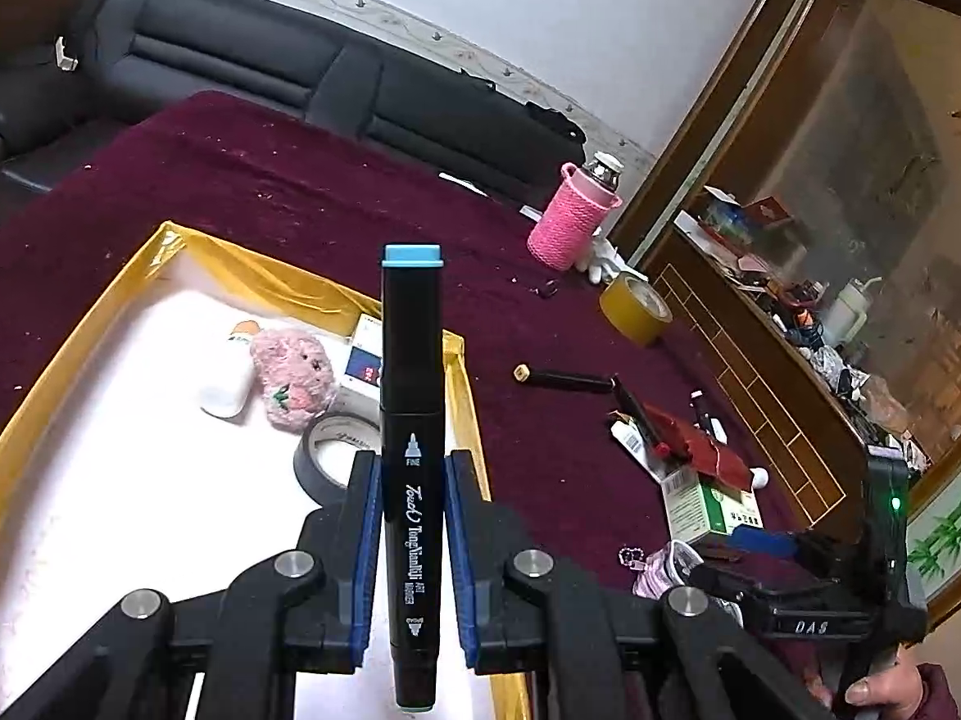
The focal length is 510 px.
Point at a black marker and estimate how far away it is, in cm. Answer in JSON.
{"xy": [412, 341], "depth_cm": 10.5}
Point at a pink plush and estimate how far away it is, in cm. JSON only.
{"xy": [297, 378], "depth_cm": 27.4}
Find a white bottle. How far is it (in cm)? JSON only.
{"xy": [228, 394], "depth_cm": 25.4}
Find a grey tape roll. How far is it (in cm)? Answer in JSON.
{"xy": [334, 447], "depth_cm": 28.4}
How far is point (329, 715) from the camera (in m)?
0.164
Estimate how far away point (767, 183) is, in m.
1.461
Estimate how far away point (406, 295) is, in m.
0.105
